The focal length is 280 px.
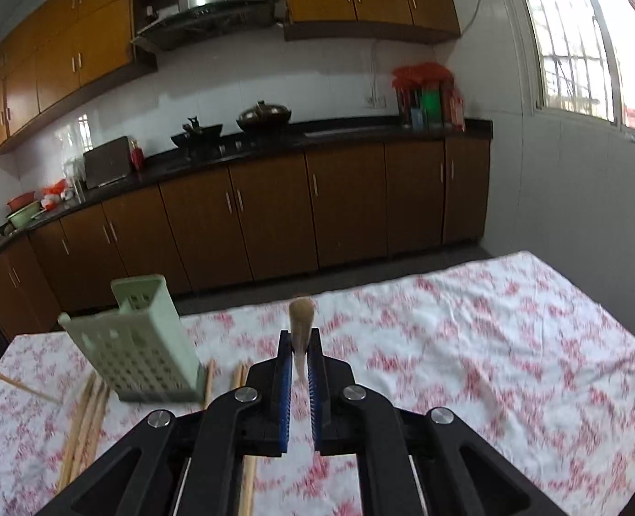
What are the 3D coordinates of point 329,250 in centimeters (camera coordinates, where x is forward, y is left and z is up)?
(158.9, -6.7, 4.1)

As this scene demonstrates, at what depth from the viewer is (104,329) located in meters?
0.211

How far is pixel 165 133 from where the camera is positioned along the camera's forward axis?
5.256ft

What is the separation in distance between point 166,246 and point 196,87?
108.7cm

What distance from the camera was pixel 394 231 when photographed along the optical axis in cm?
160.5

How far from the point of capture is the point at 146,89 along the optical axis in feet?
4.693

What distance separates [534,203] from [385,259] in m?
1.008

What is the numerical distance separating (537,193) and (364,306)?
4.672 ft

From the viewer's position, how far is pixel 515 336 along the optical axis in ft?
1.029

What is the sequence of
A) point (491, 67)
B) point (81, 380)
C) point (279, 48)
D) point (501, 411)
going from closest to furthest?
point (501, 411)
point (81, 380)
point (491, 67)
point (279, 48)

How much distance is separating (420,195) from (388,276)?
50.6 cm

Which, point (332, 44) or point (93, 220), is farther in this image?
point (332, 44)

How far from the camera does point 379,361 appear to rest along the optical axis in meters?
0.322

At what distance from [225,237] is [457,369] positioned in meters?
1.350

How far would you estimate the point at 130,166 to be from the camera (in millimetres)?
1580

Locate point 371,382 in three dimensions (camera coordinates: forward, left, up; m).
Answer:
(0.294, -0.062, -0.140)

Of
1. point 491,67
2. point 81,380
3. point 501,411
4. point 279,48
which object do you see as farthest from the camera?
point 279,48

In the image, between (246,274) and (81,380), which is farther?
(246,274)

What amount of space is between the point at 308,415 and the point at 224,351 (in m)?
0.155

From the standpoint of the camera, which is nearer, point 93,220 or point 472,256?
point 93,220

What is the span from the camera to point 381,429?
0.062 m

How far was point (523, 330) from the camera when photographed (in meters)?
0.321

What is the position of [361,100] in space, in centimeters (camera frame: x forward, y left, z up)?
(174.7, -32.3, 109.7)
